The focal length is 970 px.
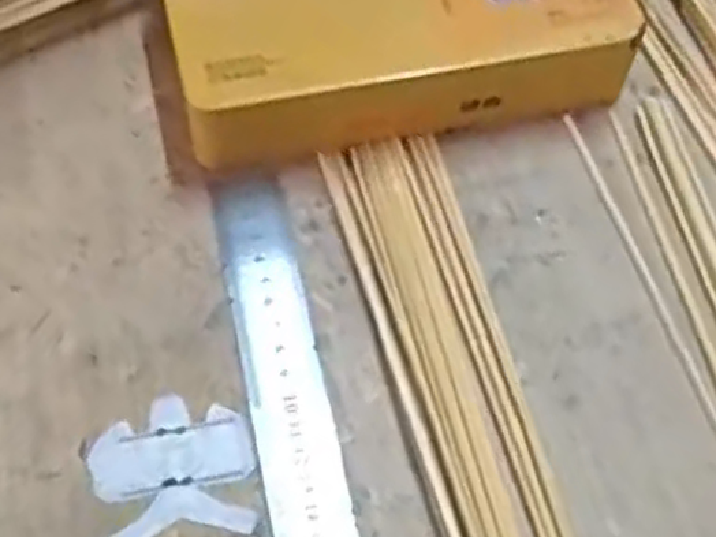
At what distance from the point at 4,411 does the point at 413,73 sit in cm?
19.7

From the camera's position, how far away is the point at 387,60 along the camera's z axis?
38.4 centimetres

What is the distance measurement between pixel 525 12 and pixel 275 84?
4.22 inches

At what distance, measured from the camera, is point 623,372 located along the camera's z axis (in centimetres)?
35.4

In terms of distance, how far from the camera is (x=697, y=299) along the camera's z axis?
1.208 ft

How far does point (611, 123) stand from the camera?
41.7 centimetres

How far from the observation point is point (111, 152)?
39.5 centimetres

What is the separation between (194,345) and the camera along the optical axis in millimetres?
354

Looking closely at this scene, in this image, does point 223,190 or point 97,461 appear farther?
point 223,190

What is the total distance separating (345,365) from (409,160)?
9.6 cm

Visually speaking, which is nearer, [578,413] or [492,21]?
[578,413]

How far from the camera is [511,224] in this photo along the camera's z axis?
0.387m

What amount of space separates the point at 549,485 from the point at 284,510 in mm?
91

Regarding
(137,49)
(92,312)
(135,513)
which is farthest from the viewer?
(137,49)

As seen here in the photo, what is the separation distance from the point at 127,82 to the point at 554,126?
181mm

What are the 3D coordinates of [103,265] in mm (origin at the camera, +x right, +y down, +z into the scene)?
(-98, -1, 371)

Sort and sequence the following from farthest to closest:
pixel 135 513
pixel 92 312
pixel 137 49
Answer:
pixel 137 49, pixel 92 312, pixel 135 513

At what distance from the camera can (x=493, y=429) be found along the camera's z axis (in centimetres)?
33.9

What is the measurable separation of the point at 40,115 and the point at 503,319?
20.9 centimetres

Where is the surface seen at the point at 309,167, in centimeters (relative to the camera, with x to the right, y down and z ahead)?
(-2.0, -4.1, 39.5)

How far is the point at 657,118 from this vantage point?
1.367 feet

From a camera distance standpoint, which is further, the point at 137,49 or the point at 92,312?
the point at 137,49

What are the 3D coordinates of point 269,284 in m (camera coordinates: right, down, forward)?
(-0.033, 0.006, 0.366)
